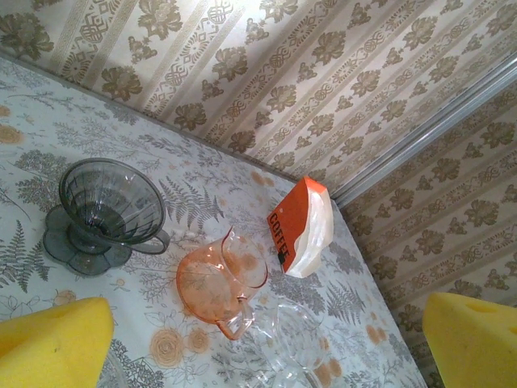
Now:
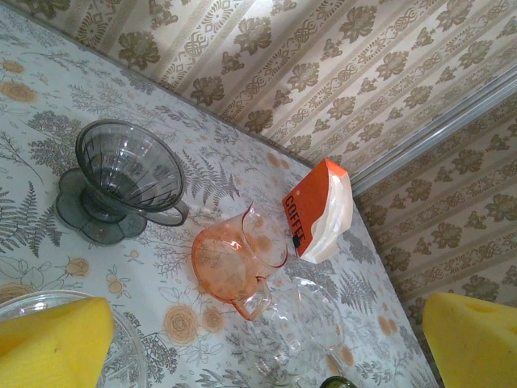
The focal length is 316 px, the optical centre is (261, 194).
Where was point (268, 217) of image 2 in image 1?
[252, 237]
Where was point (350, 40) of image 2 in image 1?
[324, 63]
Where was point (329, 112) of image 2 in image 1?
[309, 130]
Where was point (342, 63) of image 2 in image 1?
[317, 84]
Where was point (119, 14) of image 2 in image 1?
[101, 51]
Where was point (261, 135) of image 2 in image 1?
[245, 154]
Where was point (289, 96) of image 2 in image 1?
[269, 117]
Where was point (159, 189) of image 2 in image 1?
[142, 219]
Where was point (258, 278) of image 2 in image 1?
[239, 299]
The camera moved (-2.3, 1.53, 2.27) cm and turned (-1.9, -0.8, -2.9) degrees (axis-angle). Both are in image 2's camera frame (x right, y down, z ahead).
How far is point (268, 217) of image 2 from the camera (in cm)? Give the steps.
Same point in image 1: (252, 237)
Lens distortion: small
Without the rotation = (252, 237) rotated by (1.9, 0.8, 2.9) degrees = (255, 226)
Parallax in x = 255 - 268 = -13 px
Pixels from centre = 255 - 261 = -6 px
Depth = (focal length * move right - pixels from centre * move ahead) / parallax = (316 * (-2.3) - (-6) * 2.27) / (-13) = (-726.8 - (-13.62)) / (-13) = -713.18 / (-13) = 54.9 cm
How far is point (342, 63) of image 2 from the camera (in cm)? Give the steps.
Same point in image 1: (317, 84)
Lens distortion: small
Without the rotation = (317, 84) rotated by (1.9, 0.8, 2.9) degrees = (328, 75)
Parallax in x = 328 - 342 = -14 px
Pixels from centre = 328 - 261 = 67 px
Depth = (focal length * move right - pixels from centre * move ahead) / parallax = (316 * (-2.3) - 67 * 2.27) / (-14) = (-726.8 - 152.09) / (-14) = -878.89 / (-14) = 62.8 cm
